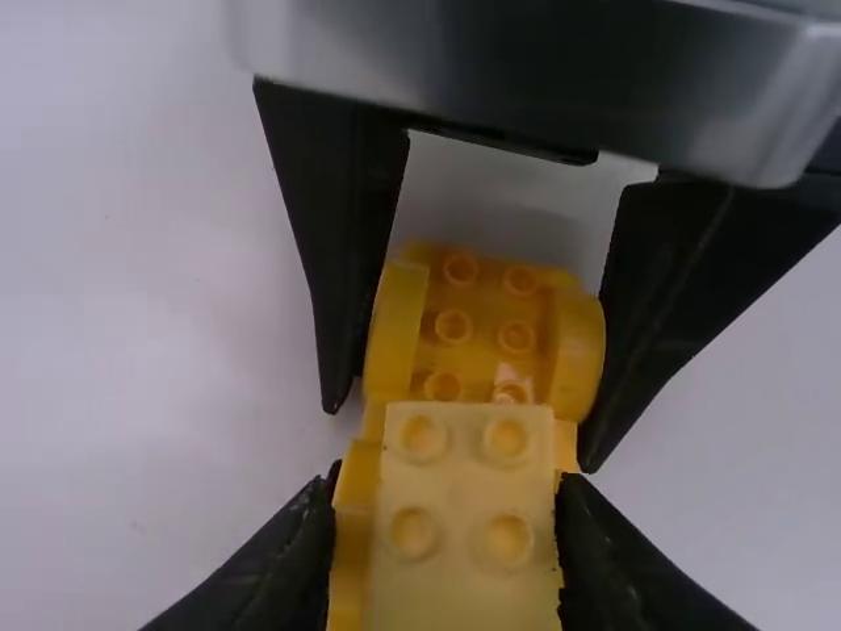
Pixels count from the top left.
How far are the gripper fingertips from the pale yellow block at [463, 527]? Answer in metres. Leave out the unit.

0.008

